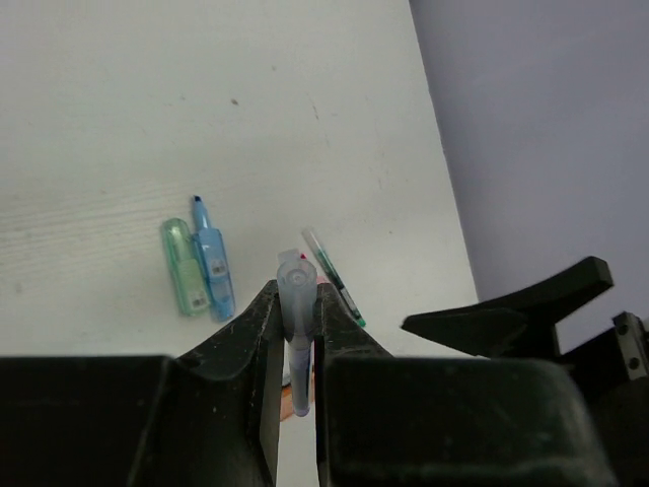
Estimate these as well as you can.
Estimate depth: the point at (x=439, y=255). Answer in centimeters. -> I'd say 62.4 cm.
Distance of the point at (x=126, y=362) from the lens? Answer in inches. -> Roughly 1.4 in from the viewpoint.
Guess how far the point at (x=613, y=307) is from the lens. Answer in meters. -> About 0.605 m from the camera.
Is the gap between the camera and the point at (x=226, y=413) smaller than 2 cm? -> Nope.
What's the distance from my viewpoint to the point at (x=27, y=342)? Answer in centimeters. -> I'd estimate 27.4 cm.
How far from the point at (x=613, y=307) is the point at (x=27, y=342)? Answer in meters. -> About 0.735 m, straight-line.
